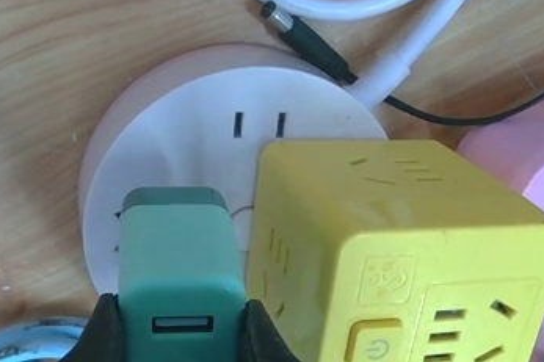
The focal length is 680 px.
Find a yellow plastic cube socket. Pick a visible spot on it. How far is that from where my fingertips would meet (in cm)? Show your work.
Where the fingertips would meet: pixel (190, 304), depth ~ 14.9 cm
Yellow plastic cube socket: pixel (405, 253), depth ~ 14.9 cm
Forward = object depth - fingertip depth = 14.9 - 14.9 = 0.0 cm
Right of the fingertips ~ 4.7 cm
Down from the fingertips ~ -1.1 cm
Total distance = sqrt(forward**2 + right**2 + down**2) = sqrt(0.0**2 + 4.7**2 + (-1.1)**2) = 4.8 cm
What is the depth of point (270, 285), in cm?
18.5
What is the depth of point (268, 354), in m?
0.11
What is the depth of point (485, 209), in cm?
16.0
